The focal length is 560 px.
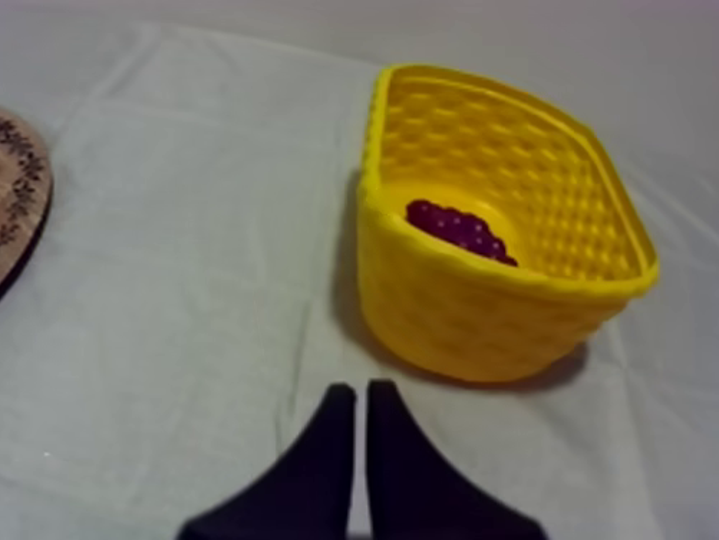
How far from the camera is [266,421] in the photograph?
0.285 metres

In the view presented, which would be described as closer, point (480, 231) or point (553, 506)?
point (553, 506)

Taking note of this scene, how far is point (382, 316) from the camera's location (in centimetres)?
30.7

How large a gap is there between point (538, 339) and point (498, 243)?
0.084 meters

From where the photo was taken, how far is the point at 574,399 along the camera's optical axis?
34.1 cm

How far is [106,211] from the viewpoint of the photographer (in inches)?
14.15

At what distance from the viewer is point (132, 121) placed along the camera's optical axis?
1.434ft

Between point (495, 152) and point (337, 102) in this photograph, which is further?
point (337, 102)

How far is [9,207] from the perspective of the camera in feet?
1.078

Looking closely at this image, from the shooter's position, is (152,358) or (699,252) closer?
(152,358)

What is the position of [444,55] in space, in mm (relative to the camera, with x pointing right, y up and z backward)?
(95, 244, -597)

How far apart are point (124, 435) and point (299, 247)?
0.176 m

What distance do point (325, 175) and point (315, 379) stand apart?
18.9cm

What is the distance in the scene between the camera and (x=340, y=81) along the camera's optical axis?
0.558 m

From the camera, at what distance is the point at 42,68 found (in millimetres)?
466

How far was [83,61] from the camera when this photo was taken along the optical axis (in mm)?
487

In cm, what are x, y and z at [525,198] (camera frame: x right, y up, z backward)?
(13.7, 5.9, -44.5)

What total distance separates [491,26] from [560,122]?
22.6cm

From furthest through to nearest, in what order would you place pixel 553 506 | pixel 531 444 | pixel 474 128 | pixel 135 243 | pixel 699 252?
pixel 699 252
pixel 474 128
pixel 135 243
pixel 531 444
pixel 553 506

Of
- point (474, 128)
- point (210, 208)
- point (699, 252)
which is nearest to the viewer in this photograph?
point (210, 208)

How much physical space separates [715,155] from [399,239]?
625 millimetres

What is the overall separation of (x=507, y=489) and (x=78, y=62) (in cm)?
53.3

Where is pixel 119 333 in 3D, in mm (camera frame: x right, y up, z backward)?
(-138, -36, -298)
